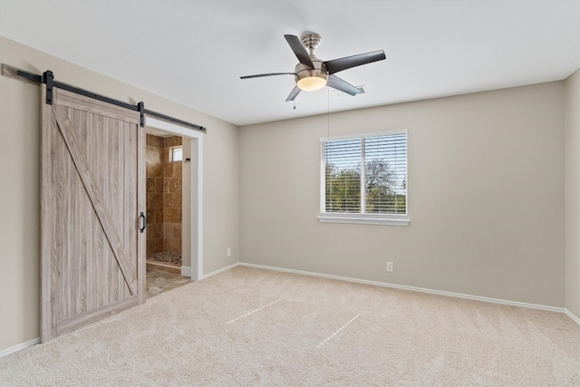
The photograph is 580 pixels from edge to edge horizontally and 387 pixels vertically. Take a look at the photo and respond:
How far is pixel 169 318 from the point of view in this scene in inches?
116

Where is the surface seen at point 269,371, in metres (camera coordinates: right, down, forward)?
(-0.15, 1.30, 2.07)

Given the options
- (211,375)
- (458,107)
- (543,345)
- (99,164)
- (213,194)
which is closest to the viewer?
(211,375)

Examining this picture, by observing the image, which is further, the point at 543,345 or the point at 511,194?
the point at 511,194

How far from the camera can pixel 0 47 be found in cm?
225

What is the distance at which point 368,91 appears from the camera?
346cm

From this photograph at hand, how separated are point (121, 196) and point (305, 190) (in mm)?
2583

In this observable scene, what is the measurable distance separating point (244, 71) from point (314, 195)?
225 centimetres

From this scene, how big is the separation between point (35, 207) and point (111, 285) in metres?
1.07

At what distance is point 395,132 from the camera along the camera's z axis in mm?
3943

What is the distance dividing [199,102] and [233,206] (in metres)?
1.89

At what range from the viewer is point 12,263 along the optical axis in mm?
2318

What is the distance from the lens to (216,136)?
182 inches

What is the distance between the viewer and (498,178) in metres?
3.36

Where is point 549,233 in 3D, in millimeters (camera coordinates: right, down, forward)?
(2908, 447, 3156)

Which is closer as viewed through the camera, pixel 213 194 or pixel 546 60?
pixel 546 60

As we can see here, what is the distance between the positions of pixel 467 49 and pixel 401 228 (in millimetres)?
2249

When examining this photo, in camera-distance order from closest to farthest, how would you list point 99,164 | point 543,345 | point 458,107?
point 543,345 → point 99,164 → point 458,107

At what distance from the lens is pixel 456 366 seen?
6.98 ft

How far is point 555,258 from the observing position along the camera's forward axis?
10.3 feet

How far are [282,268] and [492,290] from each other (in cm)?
292

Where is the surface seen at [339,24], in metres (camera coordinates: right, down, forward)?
(0.37, -1.26, 2.10)

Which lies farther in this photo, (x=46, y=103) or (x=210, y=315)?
(x=210, y=315)
